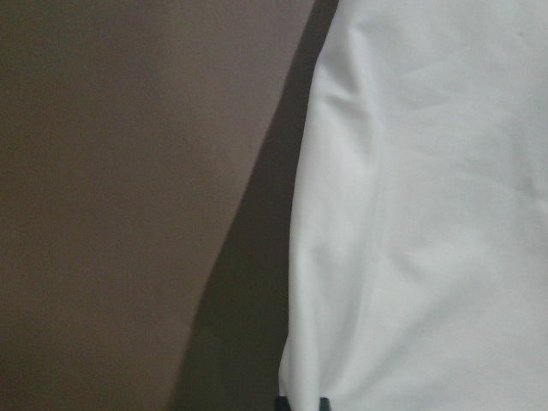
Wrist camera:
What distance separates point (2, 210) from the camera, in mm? About 175 millimeters.
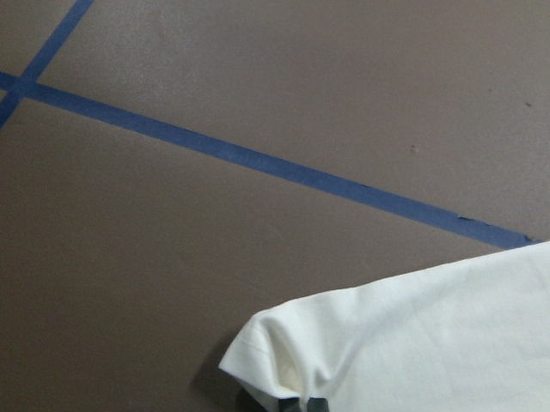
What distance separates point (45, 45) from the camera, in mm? About 224 millimeters.
